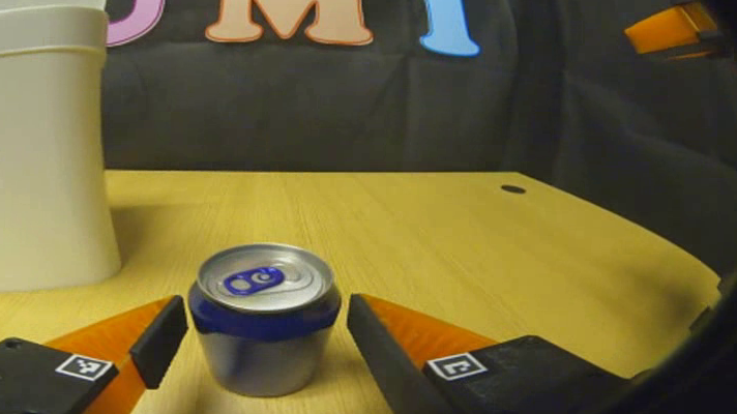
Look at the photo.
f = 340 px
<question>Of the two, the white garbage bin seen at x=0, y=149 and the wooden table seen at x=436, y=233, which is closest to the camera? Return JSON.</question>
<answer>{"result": "white garbage bin"}</answer>
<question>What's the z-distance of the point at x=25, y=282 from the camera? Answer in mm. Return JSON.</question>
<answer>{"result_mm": 158}</answer>
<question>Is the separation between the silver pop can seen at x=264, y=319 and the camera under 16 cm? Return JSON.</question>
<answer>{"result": true}</answer>
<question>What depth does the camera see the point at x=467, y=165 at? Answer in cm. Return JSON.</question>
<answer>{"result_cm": 79.0}</answer>
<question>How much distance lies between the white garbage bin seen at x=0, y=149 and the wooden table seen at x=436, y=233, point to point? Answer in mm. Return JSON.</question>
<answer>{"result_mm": 480}</answer>
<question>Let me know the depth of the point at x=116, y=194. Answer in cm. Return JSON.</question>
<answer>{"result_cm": 43.5}</answer>
